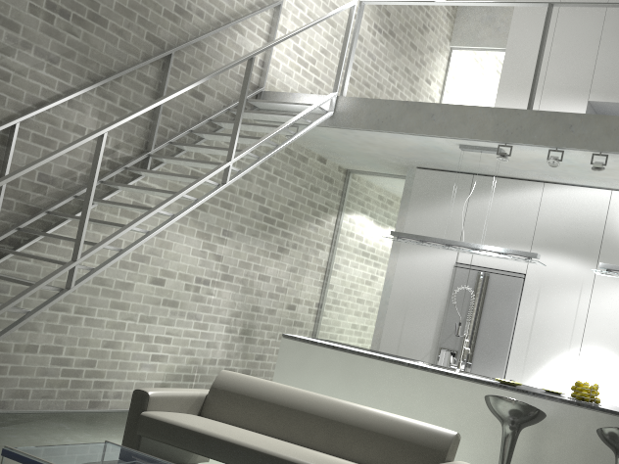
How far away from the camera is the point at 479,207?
29.9 feet

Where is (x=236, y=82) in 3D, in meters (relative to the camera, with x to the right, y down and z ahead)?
(-0.71, -1.45, 8.55)

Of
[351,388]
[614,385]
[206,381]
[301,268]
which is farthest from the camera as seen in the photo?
[301,268]

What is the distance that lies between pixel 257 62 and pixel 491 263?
3141 mm

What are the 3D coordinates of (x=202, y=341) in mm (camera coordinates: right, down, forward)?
(-1070, 1090, 8632)

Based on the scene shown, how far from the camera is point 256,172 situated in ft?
29.7

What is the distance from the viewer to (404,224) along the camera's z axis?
9.49 metres

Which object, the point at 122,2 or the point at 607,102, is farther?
the point at 607,102

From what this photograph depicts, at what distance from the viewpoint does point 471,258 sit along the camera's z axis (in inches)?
356

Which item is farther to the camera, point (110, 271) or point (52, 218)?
point (110, 271)

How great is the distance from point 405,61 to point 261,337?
174 inches

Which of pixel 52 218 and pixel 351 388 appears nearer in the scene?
pixel 52 218

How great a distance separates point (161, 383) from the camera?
8.16 m

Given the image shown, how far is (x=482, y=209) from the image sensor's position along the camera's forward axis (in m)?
9.09

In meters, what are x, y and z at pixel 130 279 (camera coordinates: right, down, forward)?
(-1.56, 0.42, 7.61)

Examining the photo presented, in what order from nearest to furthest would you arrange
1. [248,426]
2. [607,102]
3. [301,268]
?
1. [248,426]
2. [301,268]
3. [607,102]

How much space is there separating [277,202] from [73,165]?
9.82 ft

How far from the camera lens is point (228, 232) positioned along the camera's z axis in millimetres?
8767

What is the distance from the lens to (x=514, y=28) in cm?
1155

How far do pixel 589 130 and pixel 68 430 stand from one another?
15.7ft

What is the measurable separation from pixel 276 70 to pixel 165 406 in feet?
14.8

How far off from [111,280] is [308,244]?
3.22m

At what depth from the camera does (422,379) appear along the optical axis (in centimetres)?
708
